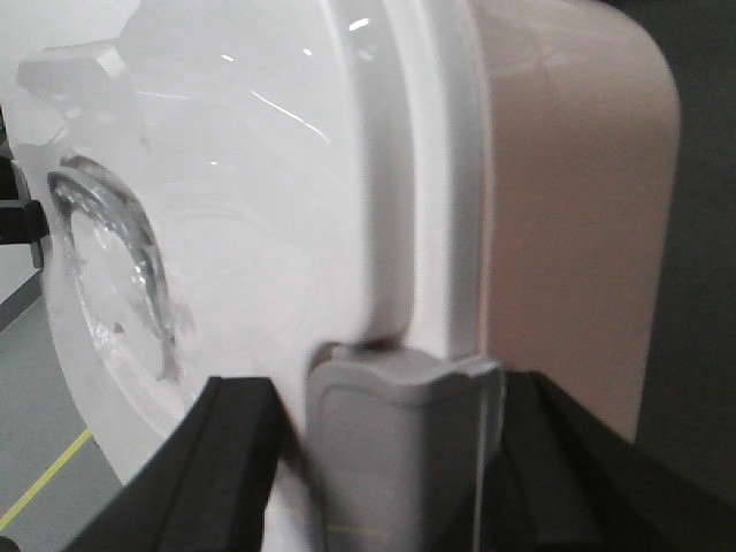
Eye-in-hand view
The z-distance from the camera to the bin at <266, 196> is 109mm.
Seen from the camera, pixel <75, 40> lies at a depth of 170mm.
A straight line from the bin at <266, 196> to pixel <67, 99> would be 109mm long.
